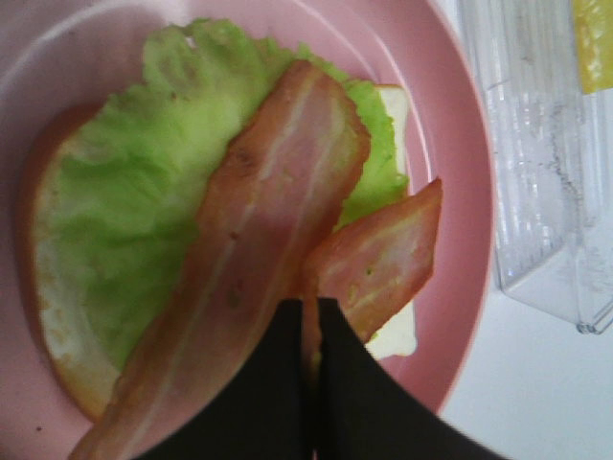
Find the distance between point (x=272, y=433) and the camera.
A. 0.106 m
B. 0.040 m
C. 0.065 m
C
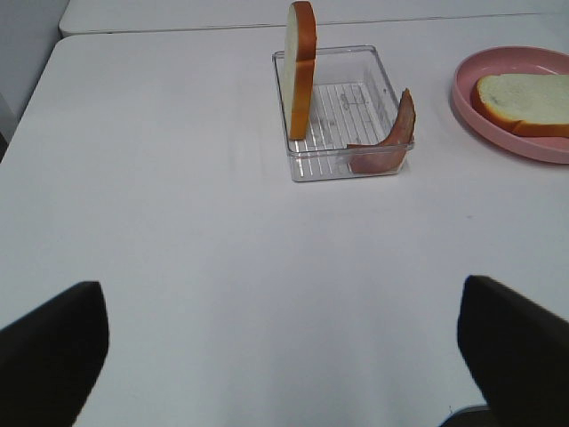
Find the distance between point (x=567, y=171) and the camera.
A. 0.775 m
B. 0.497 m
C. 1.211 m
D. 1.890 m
B
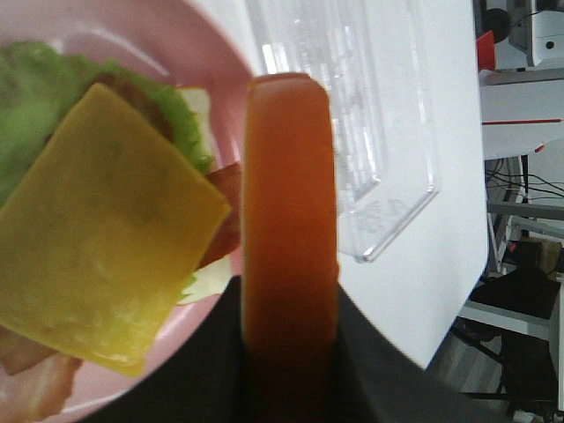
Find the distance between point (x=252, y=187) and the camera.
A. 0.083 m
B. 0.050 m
A
